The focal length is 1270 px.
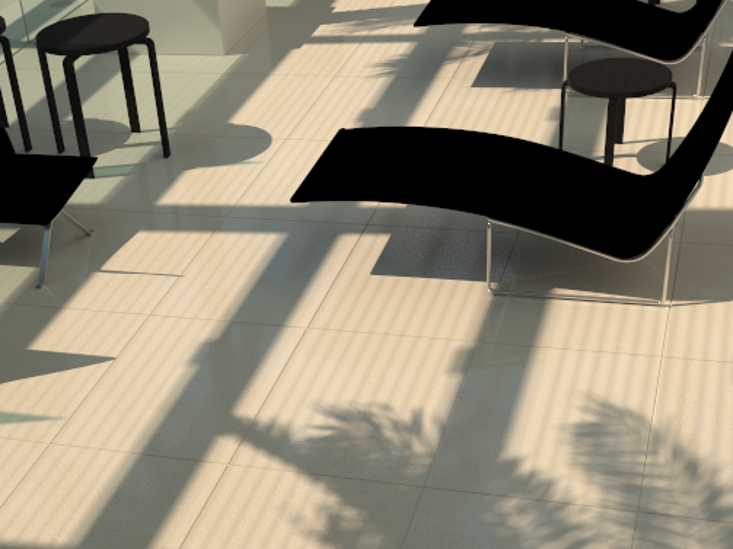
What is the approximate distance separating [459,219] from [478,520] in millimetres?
2630

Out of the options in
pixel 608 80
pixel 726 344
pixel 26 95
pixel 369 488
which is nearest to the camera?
pixel 369 488

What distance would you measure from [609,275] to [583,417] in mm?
1261

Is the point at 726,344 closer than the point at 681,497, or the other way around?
the point at 681,497

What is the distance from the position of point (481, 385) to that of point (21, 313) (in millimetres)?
2416

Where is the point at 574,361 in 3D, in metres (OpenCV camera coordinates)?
(0.92, 0.39, 5.73)

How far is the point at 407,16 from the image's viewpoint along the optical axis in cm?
1031

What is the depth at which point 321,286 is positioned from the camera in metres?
6.50

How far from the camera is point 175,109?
8.86m

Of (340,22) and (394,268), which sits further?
(340,22)

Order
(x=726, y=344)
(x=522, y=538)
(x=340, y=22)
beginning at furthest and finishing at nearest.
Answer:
(x=340, y=22)
(x=726, y=344)
(x=522, y=538)

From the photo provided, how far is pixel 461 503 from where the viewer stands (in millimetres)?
4861

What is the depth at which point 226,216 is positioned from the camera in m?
7.33

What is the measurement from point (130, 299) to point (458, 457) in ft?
7.13

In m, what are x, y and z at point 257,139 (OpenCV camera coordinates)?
(-0.70, -0.84, 8.30)

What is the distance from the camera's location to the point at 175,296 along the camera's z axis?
6.49m

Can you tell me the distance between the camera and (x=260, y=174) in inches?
307

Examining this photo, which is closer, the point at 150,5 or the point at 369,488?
the point at 369,488

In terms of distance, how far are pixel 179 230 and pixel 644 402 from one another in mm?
2928

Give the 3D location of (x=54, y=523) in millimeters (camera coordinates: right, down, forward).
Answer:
(-1226, 966, 4860)

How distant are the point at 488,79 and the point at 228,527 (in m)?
4.94

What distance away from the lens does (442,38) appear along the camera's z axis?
980 cm

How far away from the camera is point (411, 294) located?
6366 mm
